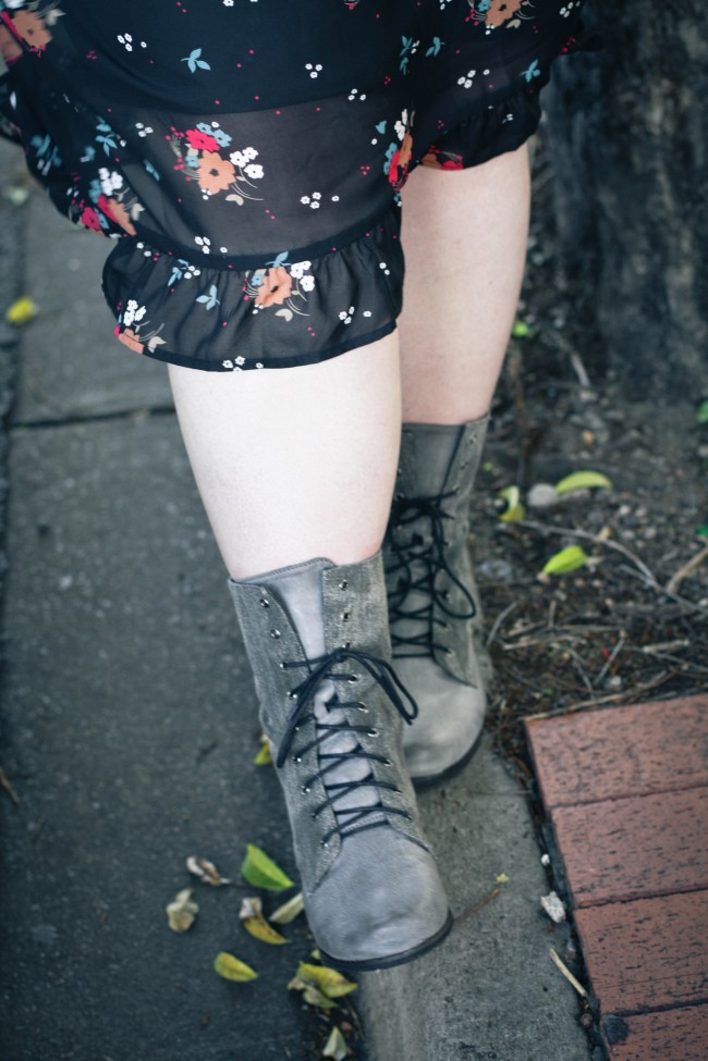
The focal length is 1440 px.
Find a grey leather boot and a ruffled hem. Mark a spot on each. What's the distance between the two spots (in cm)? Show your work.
Grey leather boot: pixel (344, 761), depth ≈ 103.4 cm
Ruffled hem: pixel (256, 303), depth ≈ 90.6 cm
Offset in the image plane ≈ 31.4 cm
Depth offset = 103.4 − 90.6 = 12.8 cm
Total distance = √(offset in the image plane² + depth offset²) = √(31.4² + 12.8²) = 33.9 cm
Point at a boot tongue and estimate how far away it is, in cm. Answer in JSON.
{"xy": [314, 644], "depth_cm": 101.8}
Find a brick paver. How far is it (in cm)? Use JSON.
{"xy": [621, 750], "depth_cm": 114.4}
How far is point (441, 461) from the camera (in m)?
1.145
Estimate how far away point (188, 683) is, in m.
1.327
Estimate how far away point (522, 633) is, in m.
1.267
